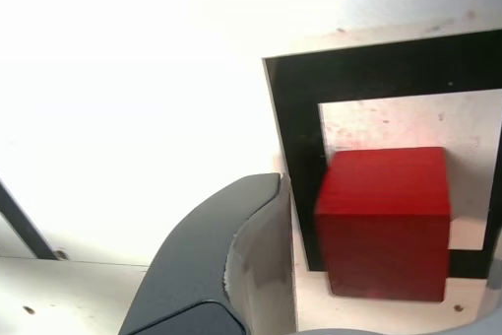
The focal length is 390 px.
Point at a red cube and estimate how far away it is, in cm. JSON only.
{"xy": [383, 204], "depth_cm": 11.8}
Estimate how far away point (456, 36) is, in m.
0.117
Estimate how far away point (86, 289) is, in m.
0.267
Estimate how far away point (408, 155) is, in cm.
13.9
